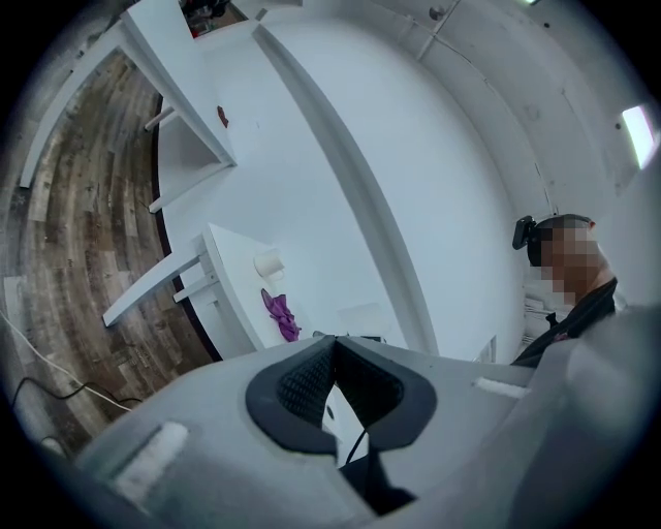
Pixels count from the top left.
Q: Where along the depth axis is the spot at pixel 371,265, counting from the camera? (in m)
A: 0.97 m
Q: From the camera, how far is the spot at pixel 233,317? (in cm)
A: 31 cm
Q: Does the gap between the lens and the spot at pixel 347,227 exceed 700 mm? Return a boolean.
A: True
